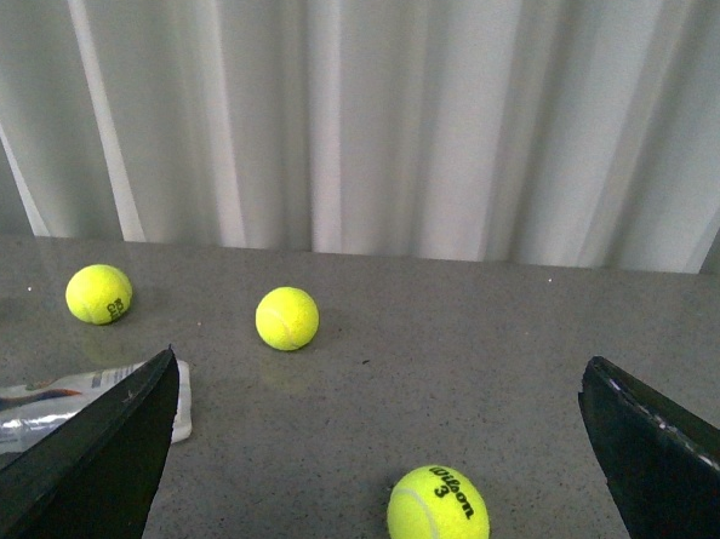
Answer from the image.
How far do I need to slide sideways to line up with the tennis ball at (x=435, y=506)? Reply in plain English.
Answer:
Maybe 5.8 cm to the right.
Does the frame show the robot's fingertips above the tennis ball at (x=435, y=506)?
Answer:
Yes.
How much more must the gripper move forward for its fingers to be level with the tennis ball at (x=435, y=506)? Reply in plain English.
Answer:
Looks like 11.2 cm.
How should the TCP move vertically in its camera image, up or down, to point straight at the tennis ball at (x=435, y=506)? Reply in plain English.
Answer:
Shift down, then it points at the tennis ball at (x=435, y=506).
